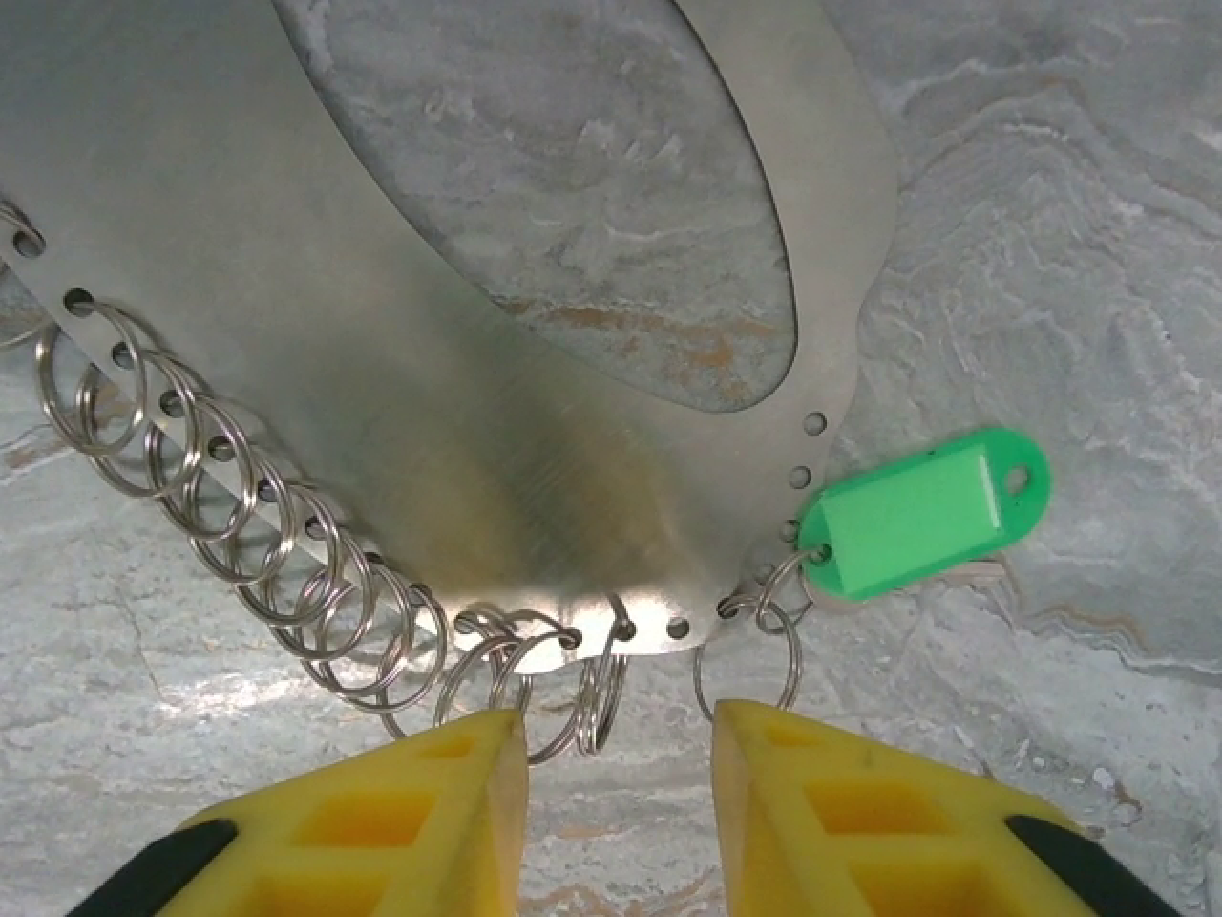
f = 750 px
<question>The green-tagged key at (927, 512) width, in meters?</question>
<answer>0.022m</answer>
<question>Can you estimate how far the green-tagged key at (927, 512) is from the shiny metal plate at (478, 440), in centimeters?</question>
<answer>7.9cm</answer>
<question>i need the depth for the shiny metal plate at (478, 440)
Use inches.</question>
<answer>4.9in</answer>
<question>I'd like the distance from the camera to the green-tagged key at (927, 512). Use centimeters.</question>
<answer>13.2cm</answer>
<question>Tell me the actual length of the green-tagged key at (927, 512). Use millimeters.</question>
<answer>49mm</answer>
